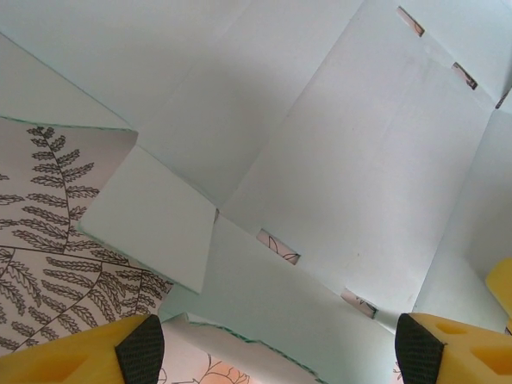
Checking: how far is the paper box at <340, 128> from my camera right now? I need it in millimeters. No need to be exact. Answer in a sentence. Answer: The z-distance from the camera to the paper box at <340, 128> is 156mm.
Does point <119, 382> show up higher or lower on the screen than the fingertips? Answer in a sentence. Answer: In the photo, point <119, 382> appears lower than the fingertips.
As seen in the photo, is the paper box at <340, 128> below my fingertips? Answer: No.
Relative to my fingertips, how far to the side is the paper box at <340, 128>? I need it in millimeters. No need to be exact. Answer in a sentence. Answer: I need to move sideways to line up with the paper box at <340, 128>, and the move is 29mm to the right.
